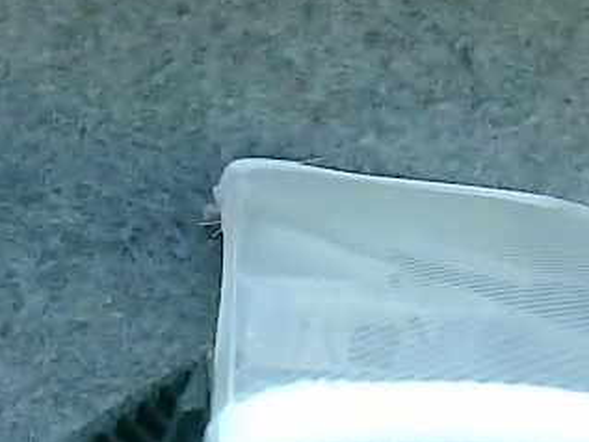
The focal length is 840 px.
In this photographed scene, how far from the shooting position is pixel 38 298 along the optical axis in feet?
0.894

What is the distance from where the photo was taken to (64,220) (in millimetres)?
282

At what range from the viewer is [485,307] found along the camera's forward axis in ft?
0.855

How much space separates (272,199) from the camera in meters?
0.283

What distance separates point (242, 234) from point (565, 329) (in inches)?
4.10

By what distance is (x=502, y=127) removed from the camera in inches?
11.99

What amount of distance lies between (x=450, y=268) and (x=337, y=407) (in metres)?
0.165

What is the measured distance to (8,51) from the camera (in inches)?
11.81

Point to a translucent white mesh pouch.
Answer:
(478, 333)

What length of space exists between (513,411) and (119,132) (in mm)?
211

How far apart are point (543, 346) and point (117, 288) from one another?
0.135m

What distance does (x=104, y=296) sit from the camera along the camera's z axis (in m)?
0.274

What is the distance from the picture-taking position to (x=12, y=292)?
10.73 inches

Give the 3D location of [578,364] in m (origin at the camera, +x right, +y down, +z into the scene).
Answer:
(0.084, 0.043, 0.254)

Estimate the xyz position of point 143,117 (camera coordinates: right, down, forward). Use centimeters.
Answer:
(-5.3, -3.7, 29.5)
